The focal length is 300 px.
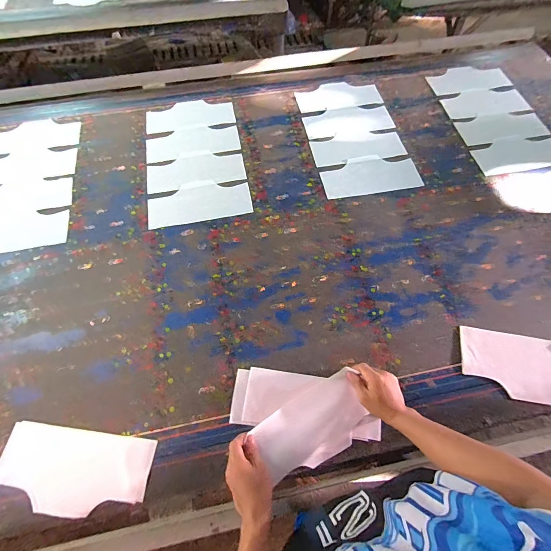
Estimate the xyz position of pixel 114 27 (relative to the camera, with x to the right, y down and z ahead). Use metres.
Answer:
(-0.706, -1.087, 1.320)

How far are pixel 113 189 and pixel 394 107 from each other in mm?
924

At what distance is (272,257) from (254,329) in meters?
0.19

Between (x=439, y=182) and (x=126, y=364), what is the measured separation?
3.095 feet

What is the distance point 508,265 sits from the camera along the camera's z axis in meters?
0.76

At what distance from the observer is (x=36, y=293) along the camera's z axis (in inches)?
29.02

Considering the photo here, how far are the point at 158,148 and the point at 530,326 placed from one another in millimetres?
1105

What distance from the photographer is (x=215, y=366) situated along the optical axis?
659 millimetres

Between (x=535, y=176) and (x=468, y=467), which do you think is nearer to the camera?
(x=468, y=467)

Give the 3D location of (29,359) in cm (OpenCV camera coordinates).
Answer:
(-54.5, 18.7, 66.8)

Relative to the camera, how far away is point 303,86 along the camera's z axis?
105.4 centimetres

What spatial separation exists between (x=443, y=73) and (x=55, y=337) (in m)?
1.44

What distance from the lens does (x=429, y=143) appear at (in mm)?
929

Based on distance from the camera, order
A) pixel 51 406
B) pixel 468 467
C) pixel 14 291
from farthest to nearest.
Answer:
pixel 14 291, pixel 51 406, pixel 468 467

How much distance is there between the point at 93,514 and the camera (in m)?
0.55

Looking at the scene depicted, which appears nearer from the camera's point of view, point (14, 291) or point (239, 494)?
point (239, 494)

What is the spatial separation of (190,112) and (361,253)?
73.1 centimetres

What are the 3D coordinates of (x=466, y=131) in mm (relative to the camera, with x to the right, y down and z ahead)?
(611, -462, 966)

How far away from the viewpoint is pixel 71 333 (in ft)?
2.28

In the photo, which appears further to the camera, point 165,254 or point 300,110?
point 300,110

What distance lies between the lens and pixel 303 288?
73.4 cm

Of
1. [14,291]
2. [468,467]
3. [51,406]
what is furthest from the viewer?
[14,291]

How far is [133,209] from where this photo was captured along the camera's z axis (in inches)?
32.83
